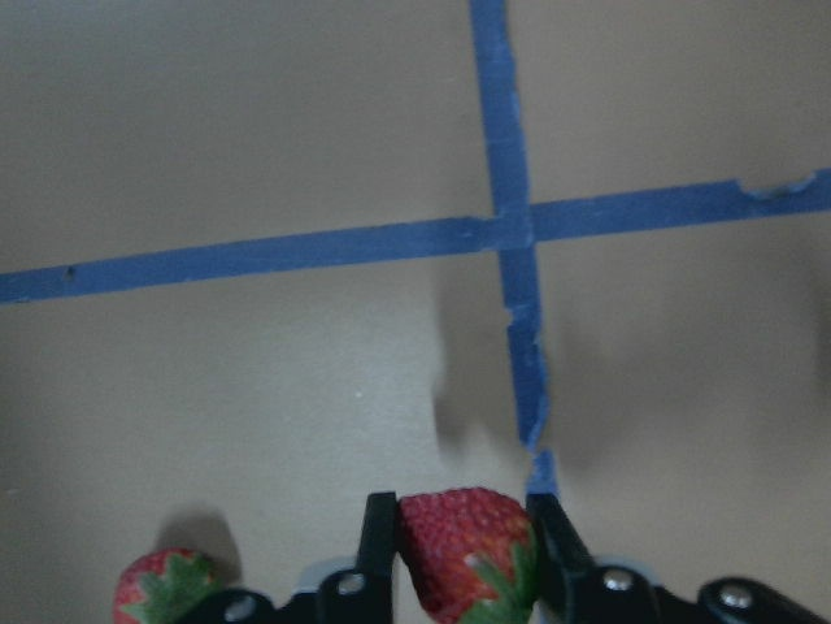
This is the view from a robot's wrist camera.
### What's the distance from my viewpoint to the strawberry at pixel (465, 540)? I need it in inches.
Seen from the camera, the strawberry at pixel (465, 540) lies at a depth of 4.8 inches.

